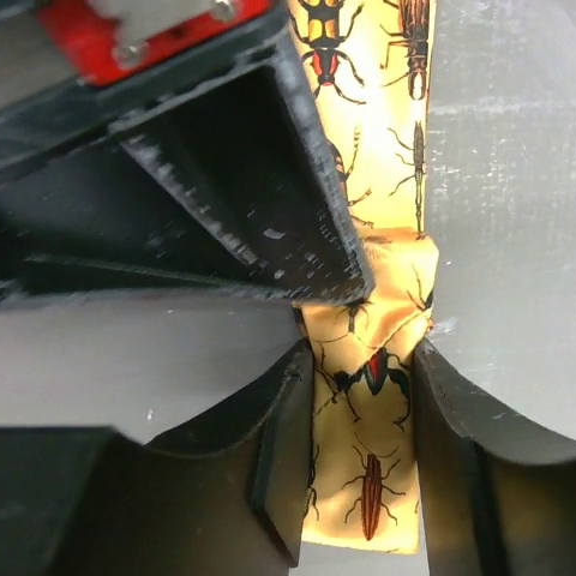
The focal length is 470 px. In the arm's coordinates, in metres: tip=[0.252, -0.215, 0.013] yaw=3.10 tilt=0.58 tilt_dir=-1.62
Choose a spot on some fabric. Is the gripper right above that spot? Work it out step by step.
Fabric: pixel (365, 53)
Spot straight below the gripper: (361, 349)
Error right in the picture: about 0.002 m
Error up in the picture: about 0.084 m
Picture right, in the arm's axes = (cos(yaw), sin(yaw)) = (cos(3.10), sin(3.10)) = (-0.999, 0.042)
Picture up, in the arm's axes = (-sin(yaw), cos(yaw)) = (-0.042, -0.999)
Move = error right * picture right + error up * picture up = 0.002 * (-0.999, 0.042) + 0.084 * (-0.042, -0.999) = (-0.006, -0.084) m
Goal = tip + move = (0.252, -0.215) + (-0.006, -0.084) = (0.246, -0.299) m
Distance to move = sqrt((-0.006)^2 + (-0.084)^2) = 0.084 m
Lined up (within 0.02 m)? 0.084 >= 0.02, so no
